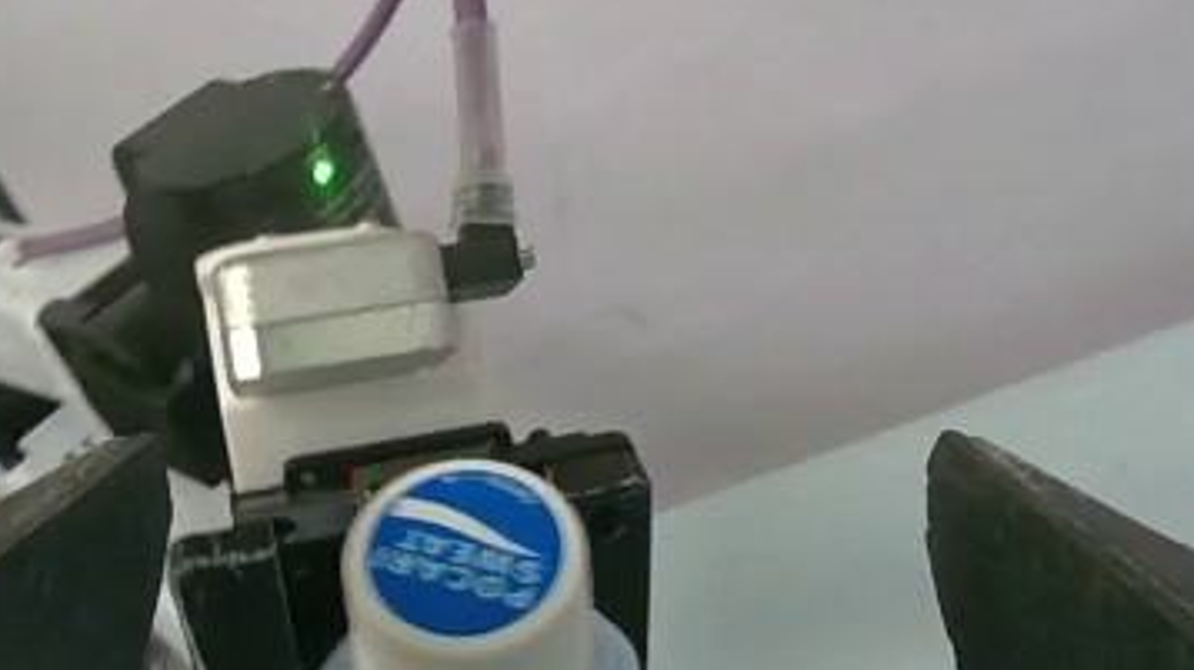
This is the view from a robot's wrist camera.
* **width across the blue label near 461,545:** 2.6 centimetres
